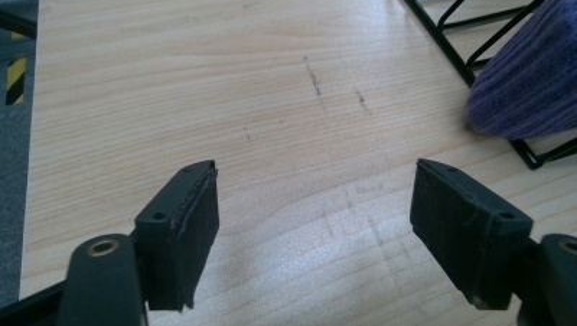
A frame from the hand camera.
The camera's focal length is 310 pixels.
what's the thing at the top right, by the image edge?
a purple knitted item on a black wire rack
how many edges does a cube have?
12 edges
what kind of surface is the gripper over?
It's over a light wood-grain tabletop with a few dark scuffs.
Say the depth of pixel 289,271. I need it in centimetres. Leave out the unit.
13.1
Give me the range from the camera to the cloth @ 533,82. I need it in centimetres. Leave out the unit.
12.3
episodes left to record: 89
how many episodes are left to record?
89 episodes
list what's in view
Two black gripper fingers, a purple knitted item, a black wire rack and a wood-grain tabletop with some dark marks.
